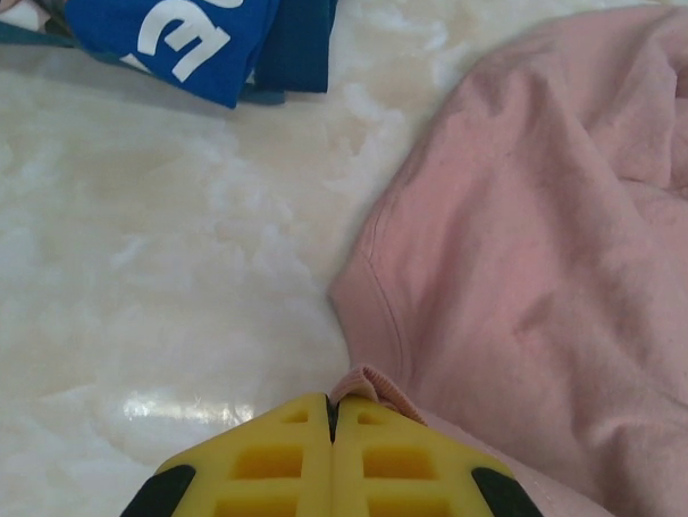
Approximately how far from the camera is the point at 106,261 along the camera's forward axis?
195mm

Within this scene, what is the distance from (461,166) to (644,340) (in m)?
0.112

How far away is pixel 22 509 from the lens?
0.167m

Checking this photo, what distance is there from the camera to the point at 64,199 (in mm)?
199

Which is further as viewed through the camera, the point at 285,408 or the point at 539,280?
the point at 539,280

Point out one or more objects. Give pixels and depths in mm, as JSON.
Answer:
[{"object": "blue t-shirt", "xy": [202, 27], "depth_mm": 176}]

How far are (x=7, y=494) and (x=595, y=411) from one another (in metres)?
0.246

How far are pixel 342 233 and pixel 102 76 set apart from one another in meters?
0.143

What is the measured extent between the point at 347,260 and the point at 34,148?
0.157 metres

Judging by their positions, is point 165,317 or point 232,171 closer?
point 165,317

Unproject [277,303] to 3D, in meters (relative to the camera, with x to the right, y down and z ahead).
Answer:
(-0.030, 0.020, 0.200)

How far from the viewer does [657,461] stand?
0.186 m

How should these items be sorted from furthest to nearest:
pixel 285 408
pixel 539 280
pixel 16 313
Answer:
pixel 539 280
pixel 16 313
pixel 285 408

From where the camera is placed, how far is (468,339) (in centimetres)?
20.7

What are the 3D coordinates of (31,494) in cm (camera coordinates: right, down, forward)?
(-12.2, 9.2, 16.8)

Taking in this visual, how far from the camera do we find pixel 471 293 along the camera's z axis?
0.213 m

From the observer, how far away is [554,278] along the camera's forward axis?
8.67 inches

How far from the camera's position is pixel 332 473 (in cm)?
6.3
